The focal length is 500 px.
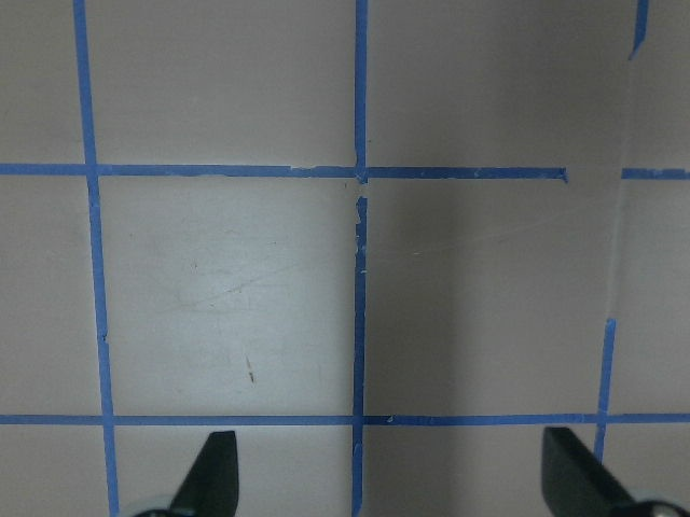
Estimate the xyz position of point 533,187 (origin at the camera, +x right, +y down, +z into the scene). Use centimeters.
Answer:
(16.7, -6.6, 45.2)

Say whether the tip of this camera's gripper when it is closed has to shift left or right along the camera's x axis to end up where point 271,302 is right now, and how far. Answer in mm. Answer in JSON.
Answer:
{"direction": "left", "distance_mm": 84}

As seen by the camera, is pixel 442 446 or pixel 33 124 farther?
pixel 442 446

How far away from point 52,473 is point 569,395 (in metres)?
0.511

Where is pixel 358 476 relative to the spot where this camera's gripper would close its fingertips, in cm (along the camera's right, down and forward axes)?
(-0.2, 15.7, 33.5)

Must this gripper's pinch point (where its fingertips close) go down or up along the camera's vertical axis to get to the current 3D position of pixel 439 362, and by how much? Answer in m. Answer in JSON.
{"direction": "down", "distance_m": 0.040}

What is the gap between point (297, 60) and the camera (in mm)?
430

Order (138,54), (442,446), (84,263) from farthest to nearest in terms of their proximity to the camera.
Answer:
(442,446) > (84,263) > (138,54)

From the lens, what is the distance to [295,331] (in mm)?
470

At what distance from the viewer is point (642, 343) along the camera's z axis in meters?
0.479

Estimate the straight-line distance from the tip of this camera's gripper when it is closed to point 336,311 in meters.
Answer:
0.308

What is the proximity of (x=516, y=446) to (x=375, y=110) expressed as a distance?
0.351m

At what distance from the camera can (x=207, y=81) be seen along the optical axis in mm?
431

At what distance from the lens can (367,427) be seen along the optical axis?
19.18 inches

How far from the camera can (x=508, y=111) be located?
0.441 meters

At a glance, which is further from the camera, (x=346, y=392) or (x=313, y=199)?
(x=346, y=392)

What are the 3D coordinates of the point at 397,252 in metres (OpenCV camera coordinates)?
(0.045, -0.007, 0.460)

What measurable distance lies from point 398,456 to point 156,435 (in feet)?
0.774

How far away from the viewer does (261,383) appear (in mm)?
478

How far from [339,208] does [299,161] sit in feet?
0.180

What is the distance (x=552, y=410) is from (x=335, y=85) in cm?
37.0

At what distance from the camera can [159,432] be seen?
48.3 centimetres

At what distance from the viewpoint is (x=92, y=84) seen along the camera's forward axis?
429 mm

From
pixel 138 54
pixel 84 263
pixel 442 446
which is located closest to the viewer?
pixel 138 54

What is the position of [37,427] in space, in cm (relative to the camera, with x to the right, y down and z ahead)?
(-29.9, 16.0, 47.9)

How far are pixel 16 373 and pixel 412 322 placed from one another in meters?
0.376

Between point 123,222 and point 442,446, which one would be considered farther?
point 442,446
